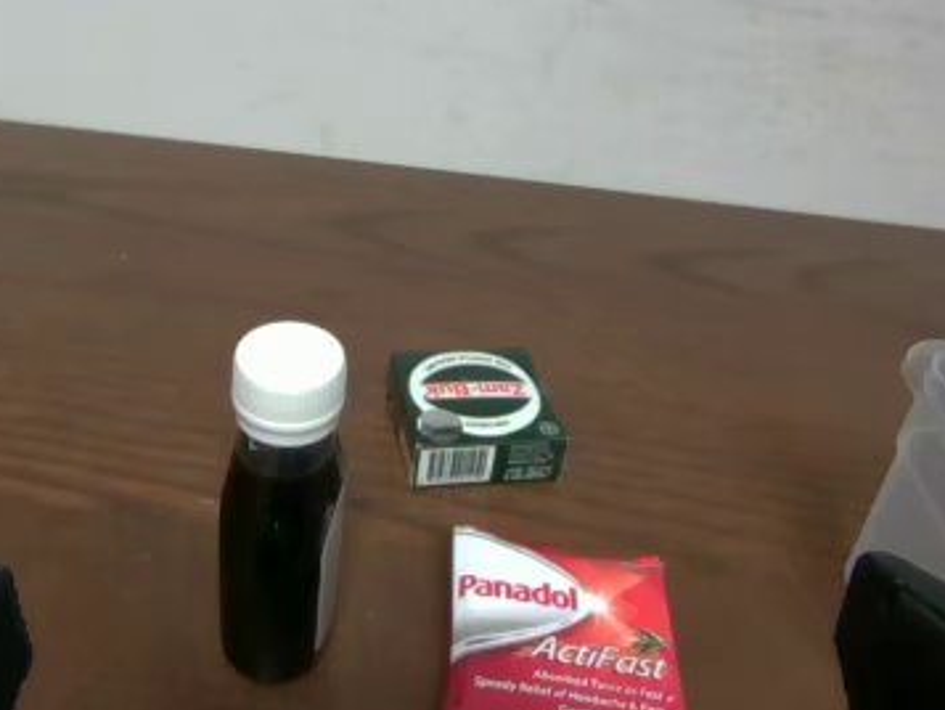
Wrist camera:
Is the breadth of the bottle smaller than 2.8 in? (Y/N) Y
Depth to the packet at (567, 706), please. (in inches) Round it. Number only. 9
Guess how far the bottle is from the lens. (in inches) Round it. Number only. 9
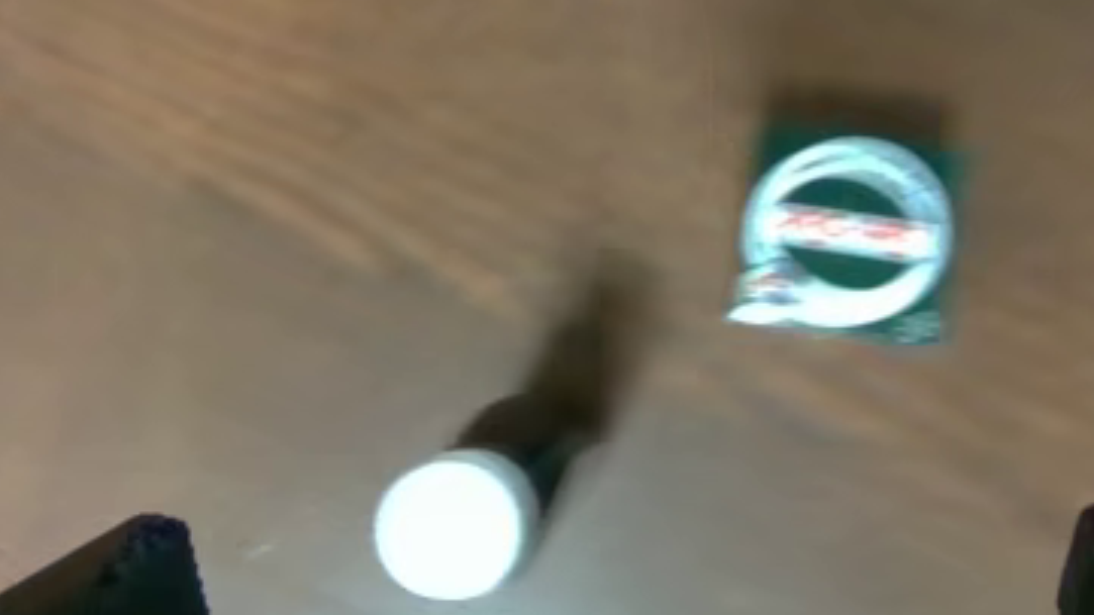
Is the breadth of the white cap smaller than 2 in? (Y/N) Y
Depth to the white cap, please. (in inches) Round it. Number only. 8
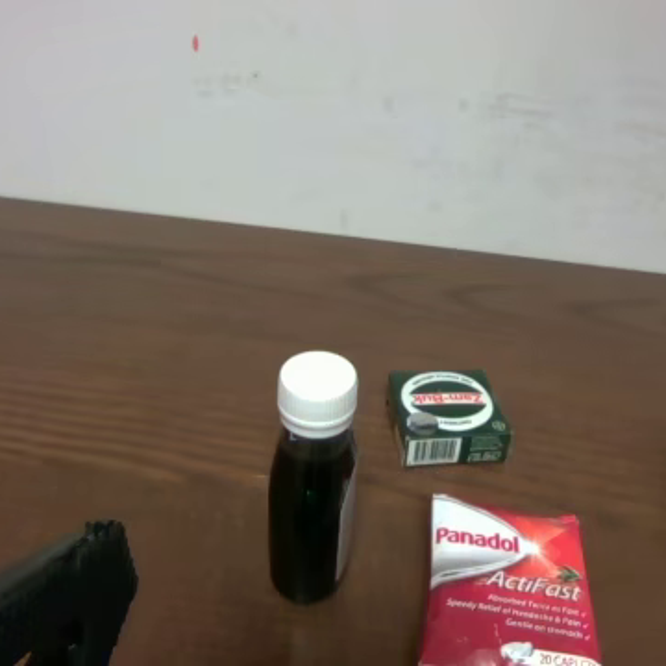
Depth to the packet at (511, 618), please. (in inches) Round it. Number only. 9
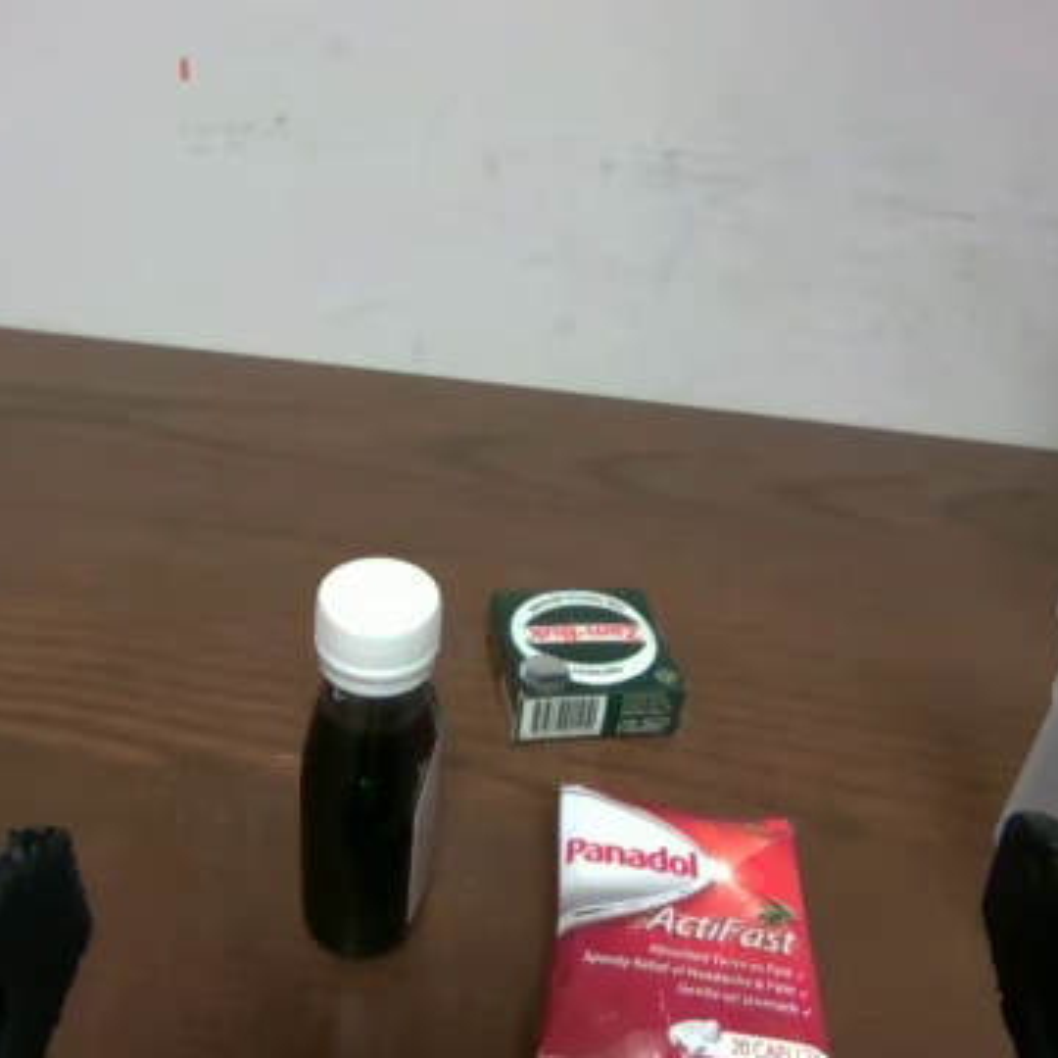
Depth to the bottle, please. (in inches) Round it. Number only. 9
